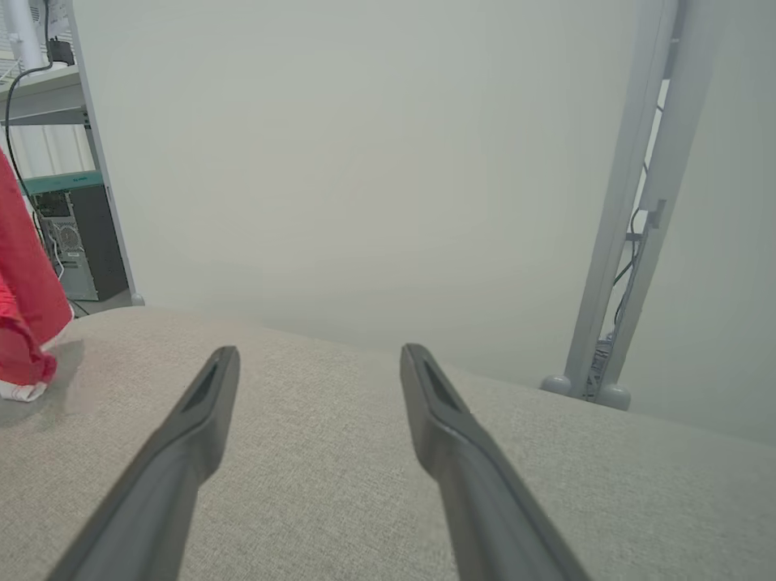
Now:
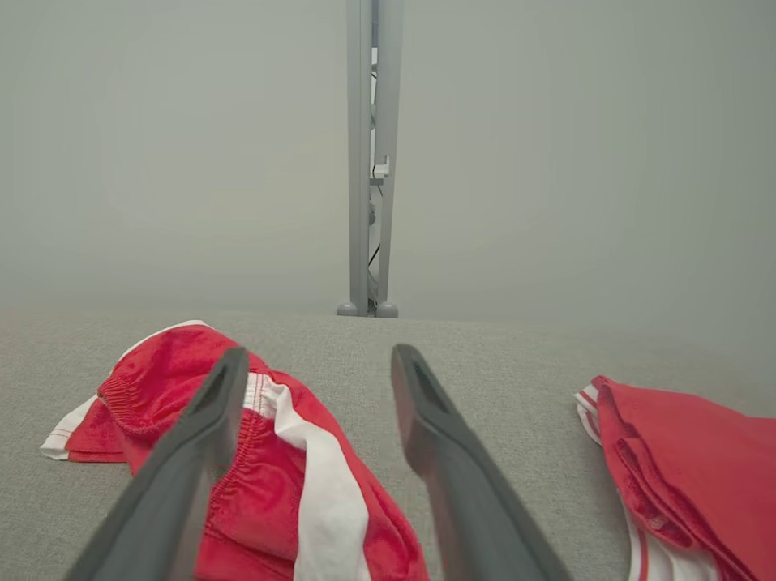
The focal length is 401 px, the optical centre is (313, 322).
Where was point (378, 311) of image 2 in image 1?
[600, 394]
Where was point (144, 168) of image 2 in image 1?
[351, 196]
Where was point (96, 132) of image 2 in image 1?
[311, 157]
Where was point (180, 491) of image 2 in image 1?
on the gripper
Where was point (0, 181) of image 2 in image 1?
[216, 198]
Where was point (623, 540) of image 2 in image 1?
out of view
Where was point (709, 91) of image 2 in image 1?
out of view
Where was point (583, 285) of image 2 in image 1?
out of view
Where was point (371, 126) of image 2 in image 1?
[645, 163]
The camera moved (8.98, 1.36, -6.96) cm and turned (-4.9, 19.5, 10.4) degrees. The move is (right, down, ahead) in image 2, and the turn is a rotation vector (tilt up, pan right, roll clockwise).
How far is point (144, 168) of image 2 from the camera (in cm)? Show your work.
Same point in image 1: (351, 196)
Lens distortion: small
With the camera's turn undone = (351, 196) rotated by (4.9, -19.5, -10.4) degrees = (183, 159)
Shift in x = 183 - 144 = 39 px
Pixels from centre = 183 - 313 = -130 px
Depth = (focal length * move right - pixels from centre * move ahead) / shift = (401 * 8.98 - (-130) * (-6.96)) / 39 = (3600.98 - 904.8) / 39 = 2696.18 / 39 = 69.1 cm
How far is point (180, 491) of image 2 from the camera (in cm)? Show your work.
Same point in image 1: it moves with the camera, so can't triangulate
Depth: about 6.9 cm
